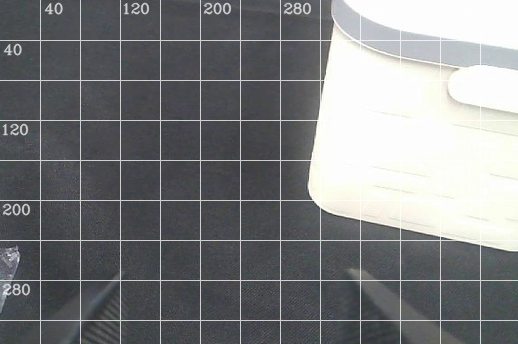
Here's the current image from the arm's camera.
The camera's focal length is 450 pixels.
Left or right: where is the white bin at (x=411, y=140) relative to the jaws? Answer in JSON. {"value": "right"}
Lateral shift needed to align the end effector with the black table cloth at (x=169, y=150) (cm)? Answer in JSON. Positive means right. {"right_cm": -6.0}
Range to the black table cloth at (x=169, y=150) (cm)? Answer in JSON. {"value_cm": 47.8}
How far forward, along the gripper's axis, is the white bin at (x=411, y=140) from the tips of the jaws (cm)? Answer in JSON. {"value_cm": 22.3}
